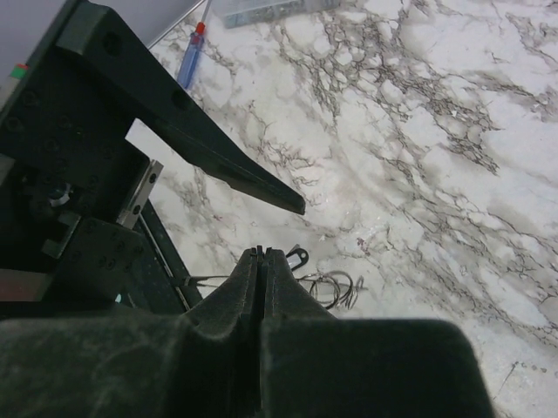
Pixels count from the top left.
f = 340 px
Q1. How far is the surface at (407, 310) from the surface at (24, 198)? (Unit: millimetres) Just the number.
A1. 360

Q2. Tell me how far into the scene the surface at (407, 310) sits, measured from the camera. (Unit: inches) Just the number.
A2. 14.8

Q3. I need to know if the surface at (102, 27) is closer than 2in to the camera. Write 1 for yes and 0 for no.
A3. 0

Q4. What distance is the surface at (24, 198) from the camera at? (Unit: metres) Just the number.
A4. 0.133

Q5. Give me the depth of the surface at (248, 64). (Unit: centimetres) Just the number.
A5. 54.0

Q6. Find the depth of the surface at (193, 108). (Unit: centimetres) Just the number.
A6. 14.6

